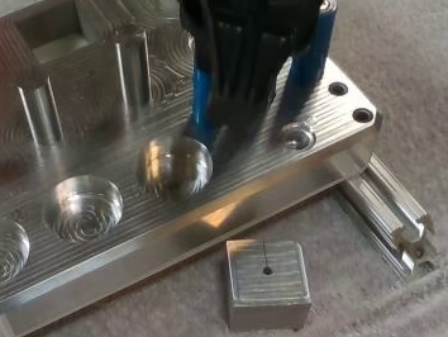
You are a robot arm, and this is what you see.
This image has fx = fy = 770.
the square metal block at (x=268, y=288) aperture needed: 3.9 cm
